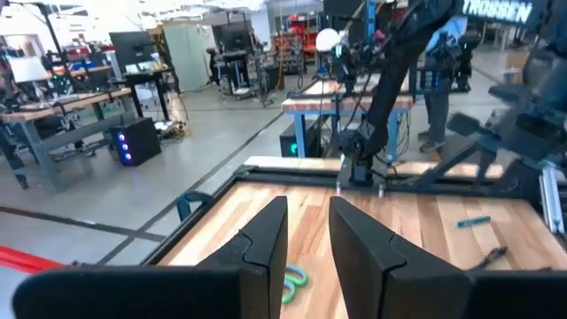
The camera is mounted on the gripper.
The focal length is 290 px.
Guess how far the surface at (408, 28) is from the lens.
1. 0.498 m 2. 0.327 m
1.
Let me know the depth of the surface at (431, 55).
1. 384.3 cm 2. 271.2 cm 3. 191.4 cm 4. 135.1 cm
3.
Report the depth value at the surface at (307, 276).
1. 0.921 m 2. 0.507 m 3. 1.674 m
2.
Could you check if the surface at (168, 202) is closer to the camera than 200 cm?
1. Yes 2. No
2.
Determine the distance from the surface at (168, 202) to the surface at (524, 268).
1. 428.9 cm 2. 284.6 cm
2.
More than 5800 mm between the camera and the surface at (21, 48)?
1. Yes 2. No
2.
